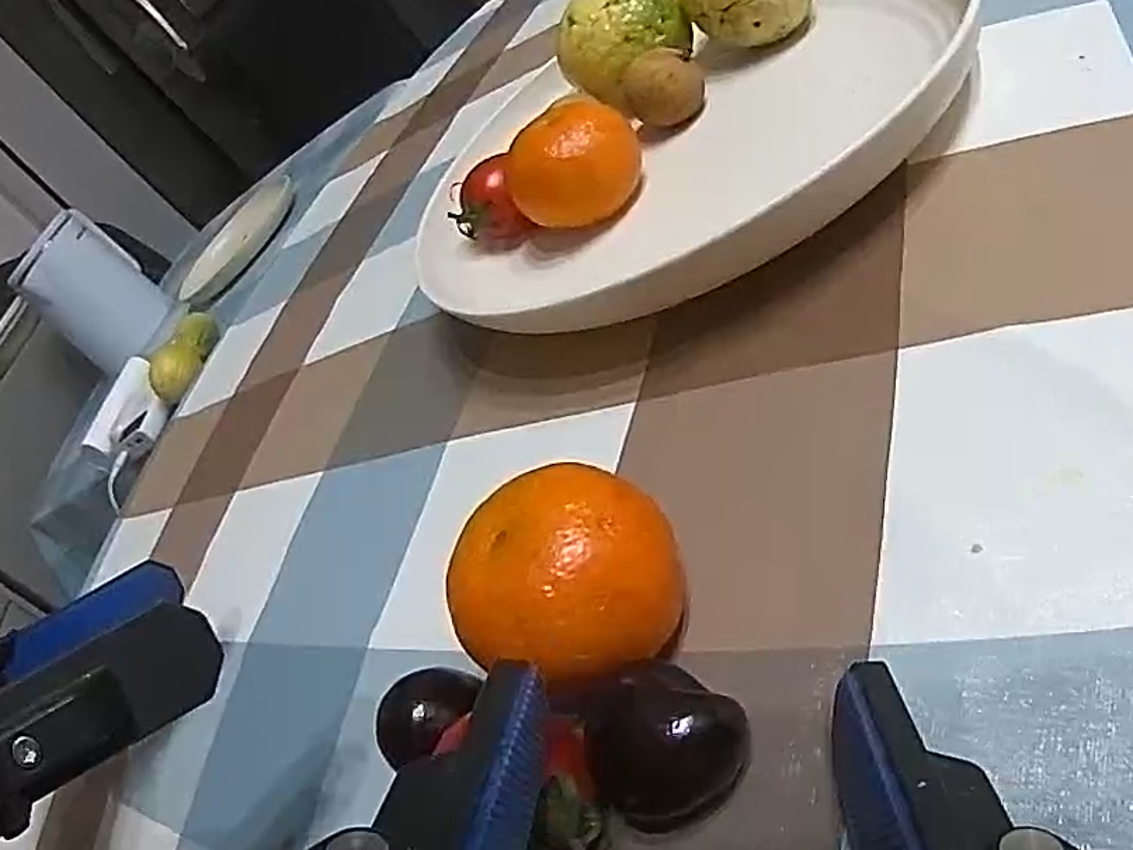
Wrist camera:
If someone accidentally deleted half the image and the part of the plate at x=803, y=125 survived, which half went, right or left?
left

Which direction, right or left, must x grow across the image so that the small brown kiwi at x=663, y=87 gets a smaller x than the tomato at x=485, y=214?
left

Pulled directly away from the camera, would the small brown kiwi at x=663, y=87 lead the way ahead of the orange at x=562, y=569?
yes

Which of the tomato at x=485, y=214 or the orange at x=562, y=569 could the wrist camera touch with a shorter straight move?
the orange

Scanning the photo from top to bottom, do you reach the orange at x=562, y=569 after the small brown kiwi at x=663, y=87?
yes

